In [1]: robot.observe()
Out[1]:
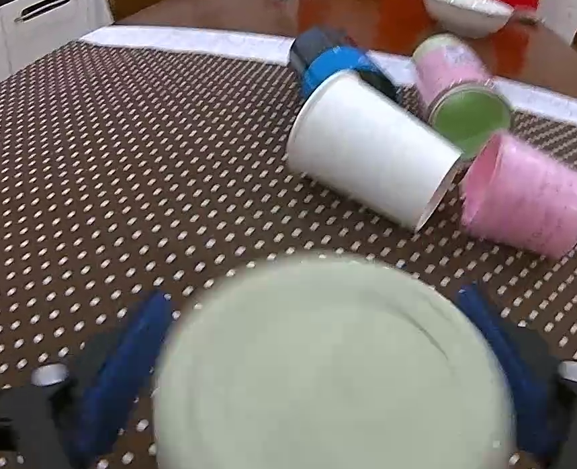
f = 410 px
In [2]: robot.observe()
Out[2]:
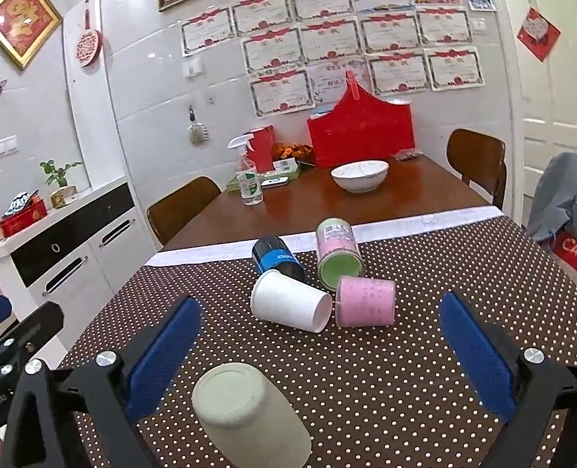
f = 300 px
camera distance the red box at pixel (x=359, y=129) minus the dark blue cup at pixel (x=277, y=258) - 65.0 cm
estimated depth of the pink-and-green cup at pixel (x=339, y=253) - 42.6 cm
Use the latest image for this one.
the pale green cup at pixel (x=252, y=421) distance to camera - 17.9 cm
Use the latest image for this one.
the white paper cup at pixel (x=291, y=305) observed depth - 36.9 cm
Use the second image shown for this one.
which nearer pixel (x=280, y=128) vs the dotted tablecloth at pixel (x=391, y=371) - the dotted tablecloth at pixel (x=391, y=371)
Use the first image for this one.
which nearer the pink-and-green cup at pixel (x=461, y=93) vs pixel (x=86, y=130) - the pink-and-green cup at pixel (x=461, y=93)
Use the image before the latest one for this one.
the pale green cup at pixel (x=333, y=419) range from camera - 7.4 cm
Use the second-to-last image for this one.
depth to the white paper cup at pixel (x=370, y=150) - 22.6 cm
